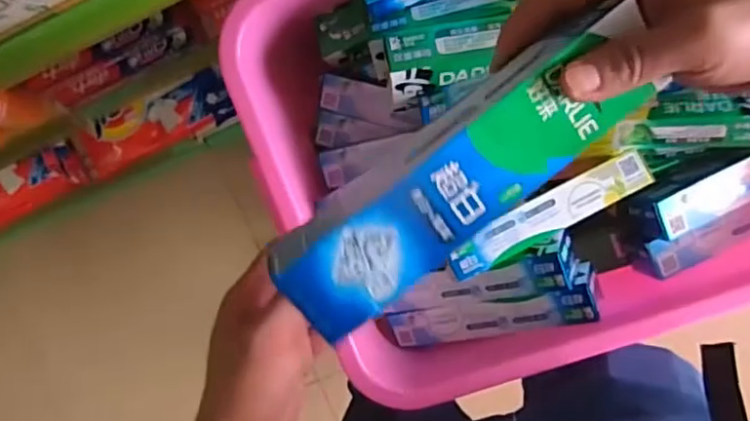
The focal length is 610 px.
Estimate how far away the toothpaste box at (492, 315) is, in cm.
58.2
